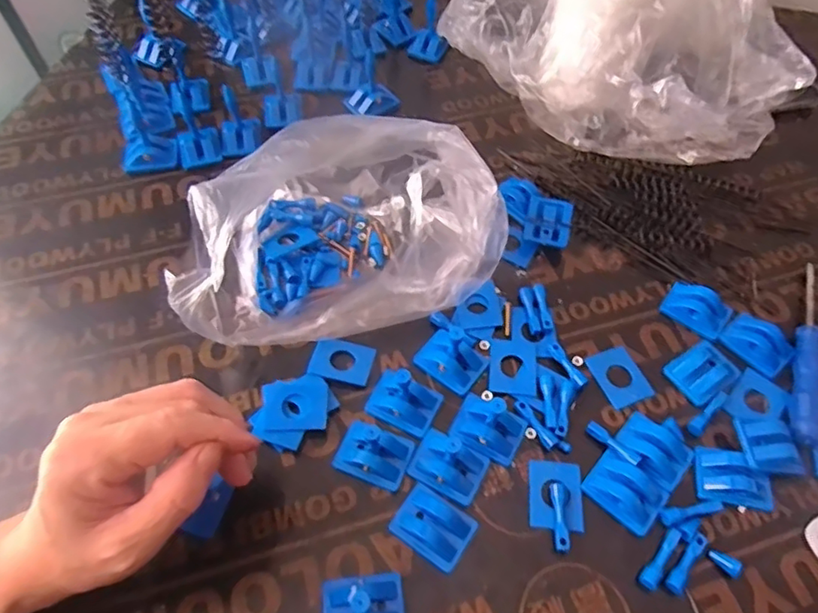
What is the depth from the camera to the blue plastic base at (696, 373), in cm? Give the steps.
Edges: (687, 349), (726, 390)
Physical size across the line of sight ≈ 3.8 cm
Size in the image = sqrt((726 - 687)^2 + (390 - 349)^2) = 57 px
Focal length ≈ 580 px
Depth = focal length * physical size / size in the image = 580 * 3.8 / 57 = 38.7 cm
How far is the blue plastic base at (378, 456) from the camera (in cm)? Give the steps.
Edges: (341, 441), (406, 468)
Physical size across the line of sight ≈ 4.4 cm
Size in the image = sqrt((406 - 341)^2 + (468 - 441)^2) = 70 px
Depth = focal length * physical size / size in the image = 580 * 4.4 / 70 = 36.5 cm
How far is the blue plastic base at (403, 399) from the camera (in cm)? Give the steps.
Edges: (375, 385), (435, 415)
Physical size across the line of sight ≈ 4.3 cm
Size in the image = sqrt((435 - 375)^2 + (415 - 385)^2) = 67 px
Depth = focal length * physical size / size in the image = 580 * 4.3 / 67 = 37.2 cm
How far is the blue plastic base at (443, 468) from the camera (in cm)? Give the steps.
Edges: (416, 449), (480, 484)
Physical size across the line of sight ≈ 4.5 cm
Size in the image = sqrt((480 - 416)^2 + (484 - 449)^2) = 73 px
Depth = focal length * physical size / size in the image = 580 * 4.5 / 73 = 35.8 cm
